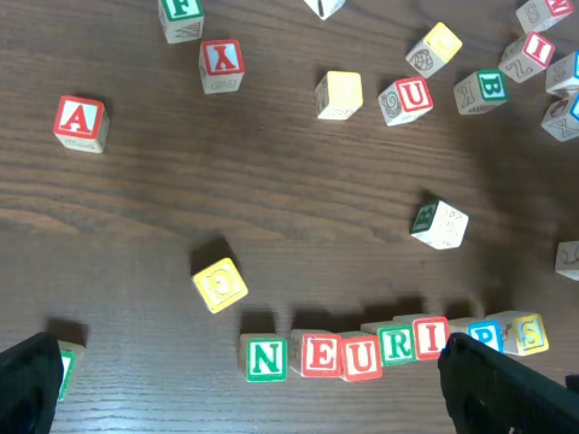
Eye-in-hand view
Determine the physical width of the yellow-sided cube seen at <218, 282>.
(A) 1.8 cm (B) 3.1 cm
(B)
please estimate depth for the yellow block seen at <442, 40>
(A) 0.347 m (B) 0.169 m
(A)
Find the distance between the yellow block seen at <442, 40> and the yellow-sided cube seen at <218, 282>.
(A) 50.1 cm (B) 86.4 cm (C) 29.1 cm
(C)
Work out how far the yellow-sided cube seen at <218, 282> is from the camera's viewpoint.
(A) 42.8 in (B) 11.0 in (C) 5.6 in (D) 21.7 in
(B)
